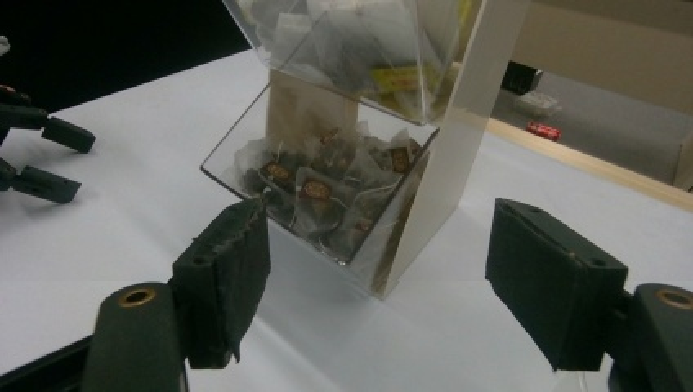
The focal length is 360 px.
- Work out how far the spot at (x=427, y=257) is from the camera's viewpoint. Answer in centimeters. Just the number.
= 28.8
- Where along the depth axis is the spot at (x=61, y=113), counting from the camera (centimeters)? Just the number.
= 41.7
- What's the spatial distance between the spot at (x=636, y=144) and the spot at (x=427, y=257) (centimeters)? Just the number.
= 189.5
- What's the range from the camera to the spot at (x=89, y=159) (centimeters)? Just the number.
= 35.9
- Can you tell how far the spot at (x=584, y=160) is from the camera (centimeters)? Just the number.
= 42.4
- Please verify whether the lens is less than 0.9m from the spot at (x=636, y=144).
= No.
